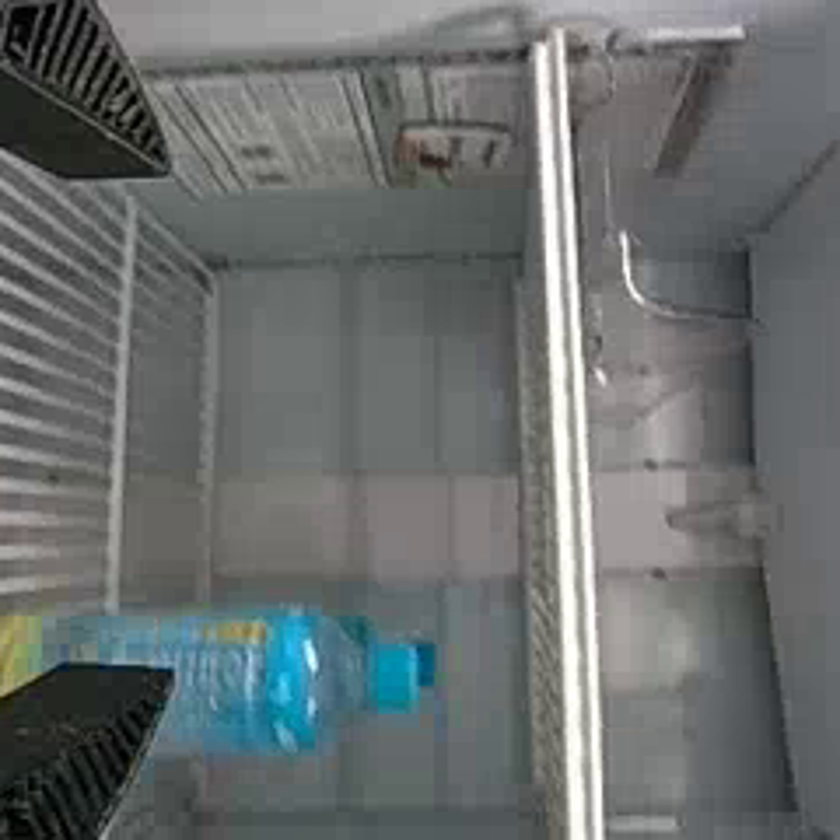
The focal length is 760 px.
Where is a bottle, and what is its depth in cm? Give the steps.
Position in the image: (285, 670)
Endpoints: (192, 613), (196, 749)
Size in the image = √((196 - 192)² + (749 - 613)²) = 136 px
Real size ≈ 6.0 cm
Distance from the camera = focal length · real size / size in the image = 760 · 6.0 / 136 = 33.5 cm
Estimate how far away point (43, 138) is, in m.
0.152
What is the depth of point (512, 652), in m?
0.654
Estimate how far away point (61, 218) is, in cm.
46.0
